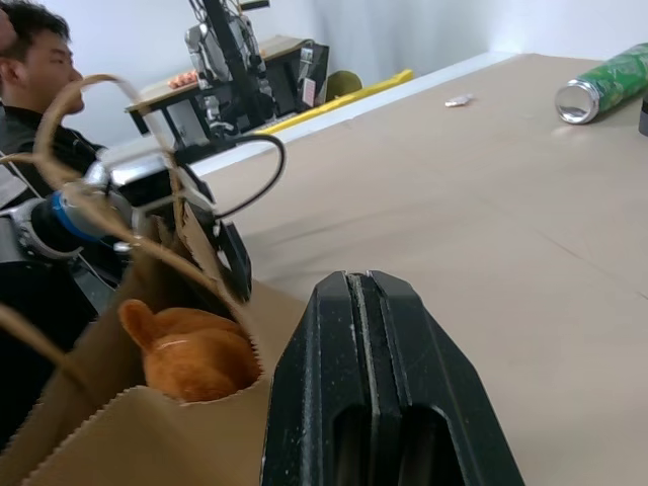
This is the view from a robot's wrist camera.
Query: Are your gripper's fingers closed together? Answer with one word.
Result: Yes
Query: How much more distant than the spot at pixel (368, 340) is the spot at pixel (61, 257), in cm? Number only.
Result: 33.5
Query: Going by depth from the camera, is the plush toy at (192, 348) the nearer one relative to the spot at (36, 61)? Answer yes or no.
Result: yes
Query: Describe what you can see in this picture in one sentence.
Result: Your black gripper is above a tan tabletop beside an open brown paper bag holding a fuzzy orange toy, with a green can on the right and a dark-haired man and robotic equipment in the background.
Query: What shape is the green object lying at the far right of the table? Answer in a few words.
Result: A cylinder
